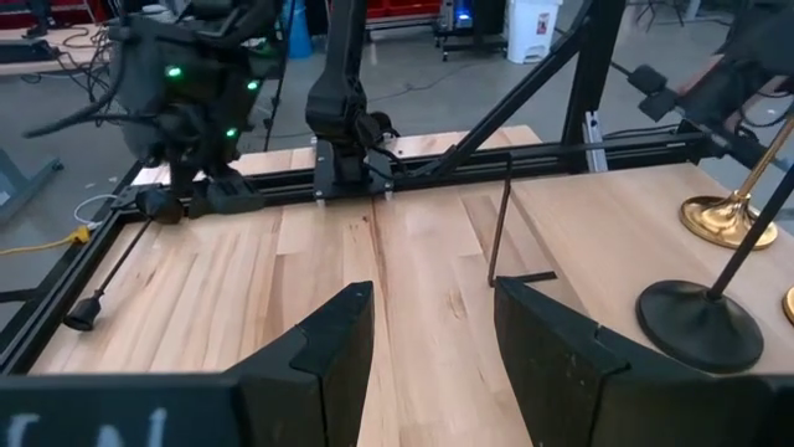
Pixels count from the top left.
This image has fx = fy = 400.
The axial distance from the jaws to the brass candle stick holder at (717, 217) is 217 mm.
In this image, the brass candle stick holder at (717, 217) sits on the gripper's right.
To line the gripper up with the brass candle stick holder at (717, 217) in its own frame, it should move 252 mm to the right and 50 mm down.
